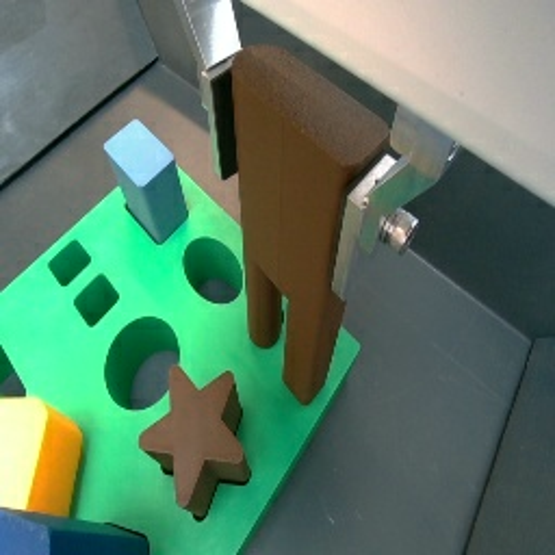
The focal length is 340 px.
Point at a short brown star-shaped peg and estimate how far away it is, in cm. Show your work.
Location: (196, 434)
Edge pixels: (144, 448), (234, 435)
Size in pixels = sqrt((234 - 144)**2 + (448 - 435)**2) = 91 px
True size ~ 4.5 cm
Depth = focal length * true size / size in pixels = 340 * 4.5 / 91 = 16.8 cm
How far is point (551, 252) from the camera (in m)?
0.255
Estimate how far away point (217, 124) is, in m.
0.150
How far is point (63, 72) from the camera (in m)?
0.395
